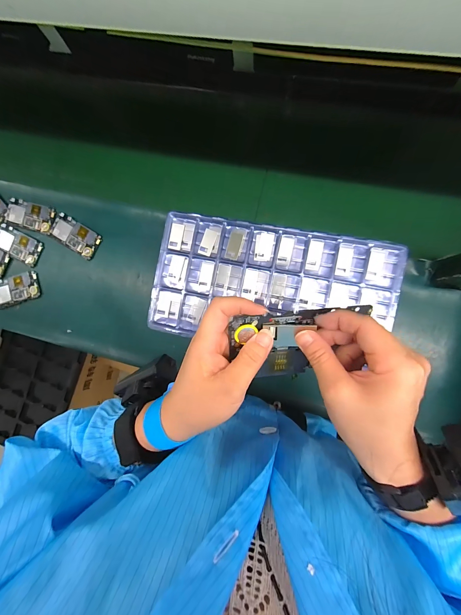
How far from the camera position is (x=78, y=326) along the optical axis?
61.3 centimetres

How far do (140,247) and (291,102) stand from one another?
45.1 cm

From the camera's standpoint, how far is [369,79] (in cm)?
49.7

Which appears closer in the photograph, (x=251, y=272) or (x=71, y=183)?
(x=251, y=272)

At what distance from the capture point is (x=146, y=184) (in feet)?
2.050

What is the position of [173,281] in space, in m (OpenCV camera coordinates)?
(-0.097, -0.044, 0.456)

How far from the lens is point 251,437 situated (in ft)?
0.913

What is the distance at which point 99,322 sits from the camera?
0.609 metres

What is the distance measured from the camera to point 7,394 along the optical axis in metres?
0.943

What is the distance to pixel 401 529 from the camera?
203 millimetres

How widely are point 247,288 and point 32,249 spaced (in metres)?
0.516

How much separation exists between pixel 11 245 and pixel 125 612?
2.342 ft

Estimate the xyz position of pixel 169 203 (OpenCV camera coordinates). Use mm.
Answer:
(-139, -238, 618)

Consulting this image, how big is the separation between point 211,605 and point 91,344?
0.562 meters

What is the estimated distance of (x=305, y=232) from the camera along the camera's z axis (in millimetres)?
428

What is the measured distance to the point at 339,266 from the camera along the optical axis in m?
0.423

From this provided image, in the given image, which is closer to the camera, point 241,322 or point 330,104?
point 241,322

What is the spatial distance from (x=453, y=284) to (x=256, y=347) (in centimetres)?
45.9

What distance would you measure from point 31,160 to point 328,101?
66.6cm

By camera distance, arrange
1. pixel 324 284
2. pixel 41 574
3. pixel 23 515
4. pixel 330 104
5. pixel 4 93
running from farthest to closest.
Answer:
pixel 4 93 → pixel 330 104 → pixel 324 284 → pixel 23 515 → pixel 41 574

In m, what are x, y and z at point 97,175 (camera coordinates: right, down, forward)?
(-0.307, -0.305, 0.618)

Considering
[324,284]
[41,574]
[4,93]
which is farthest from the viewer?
[4,93]

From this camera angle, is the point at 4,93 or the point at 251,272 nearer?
the point at 251,272
